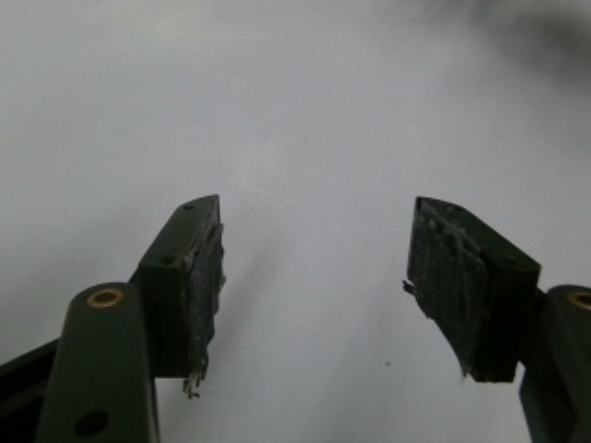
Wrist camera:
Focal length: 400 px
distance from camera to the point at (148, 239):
14.5 cm
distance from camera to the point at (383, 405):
14.2 cm
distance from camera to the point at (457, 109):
22.8 cm
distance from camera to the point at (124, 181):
15.2 cm
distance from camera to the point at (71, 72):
16.8 cm
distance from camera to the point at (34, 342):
11.9 cm
